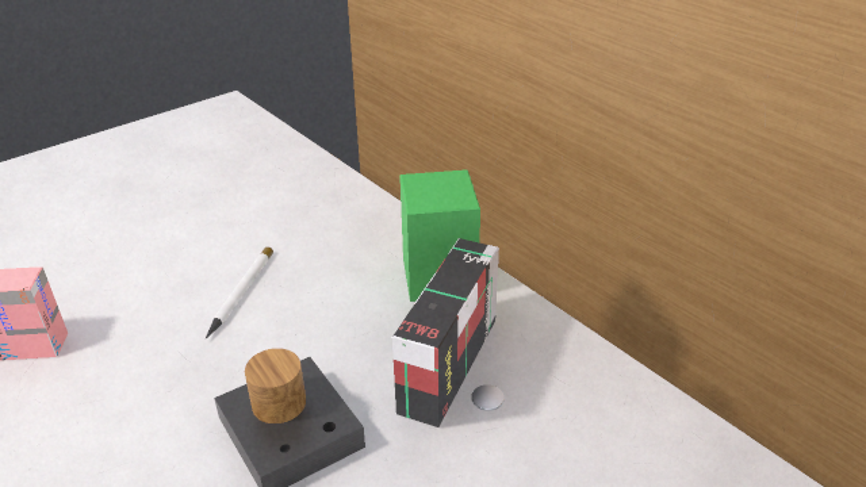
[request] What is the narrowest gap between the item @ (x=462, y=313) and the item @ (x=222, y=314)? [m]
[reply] 0.159 m
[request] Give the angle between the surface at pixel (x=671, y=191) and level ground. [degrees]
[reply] 90 degrees
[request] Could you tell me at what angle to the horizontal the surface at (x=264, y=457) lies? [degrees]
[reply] 0 degrees
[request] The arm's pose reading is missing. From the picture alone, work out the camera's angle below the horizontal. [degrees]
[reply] 36 degrees
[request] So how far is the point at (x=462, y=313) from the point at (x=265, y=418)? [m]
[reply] 0.140 m
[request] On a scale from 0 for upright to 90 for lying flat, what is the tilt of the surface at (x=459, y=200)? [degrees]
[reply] 90 degrees
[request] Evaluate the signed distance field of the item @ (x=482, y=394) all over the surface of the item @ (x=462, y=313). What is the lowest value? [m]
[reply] 0.010 m
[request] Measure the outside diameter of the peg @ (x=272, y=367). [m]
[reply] 0.035 m
